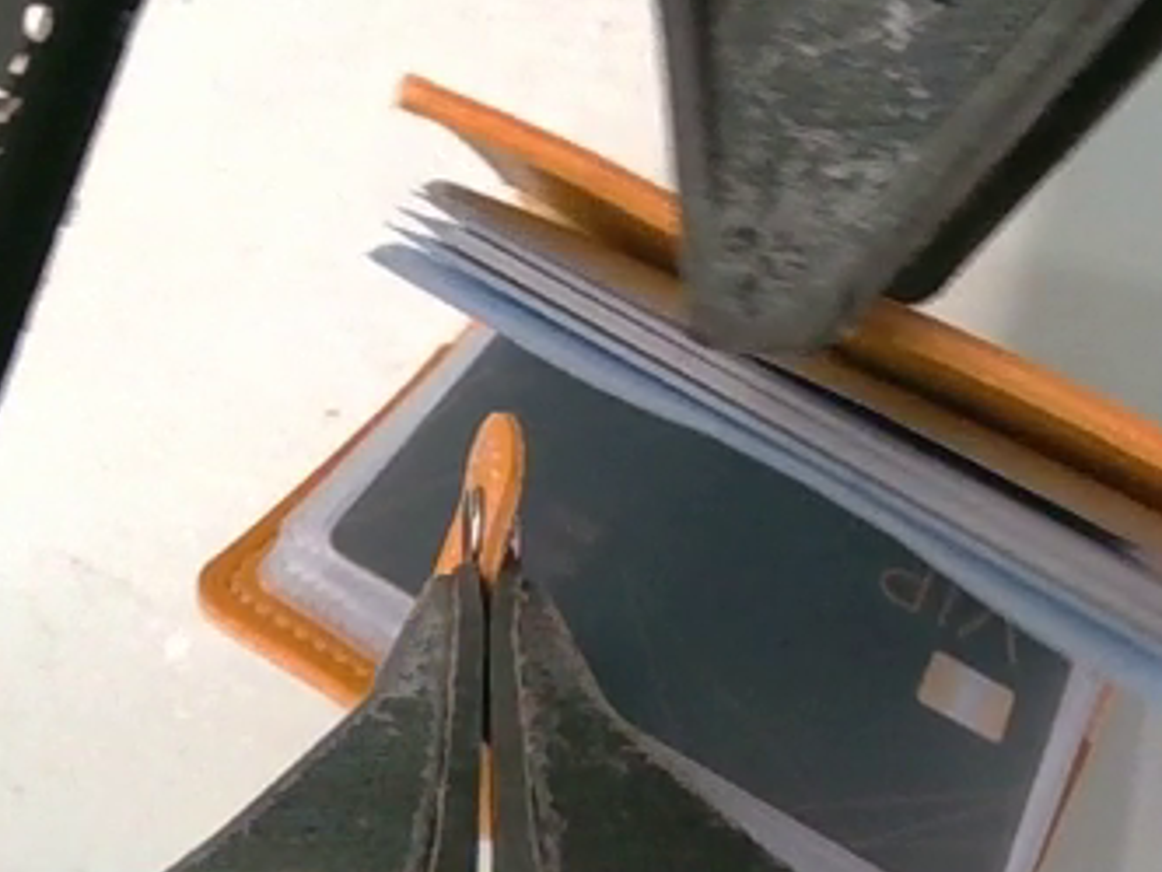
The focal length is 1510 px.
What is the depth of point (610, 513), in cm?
16.6
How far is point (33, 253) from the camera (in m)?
0.240
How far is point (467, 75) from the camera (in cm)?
22.9
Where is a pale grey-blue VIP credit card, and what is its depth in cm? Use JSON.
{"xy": [789, 653], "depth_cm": 15.8}
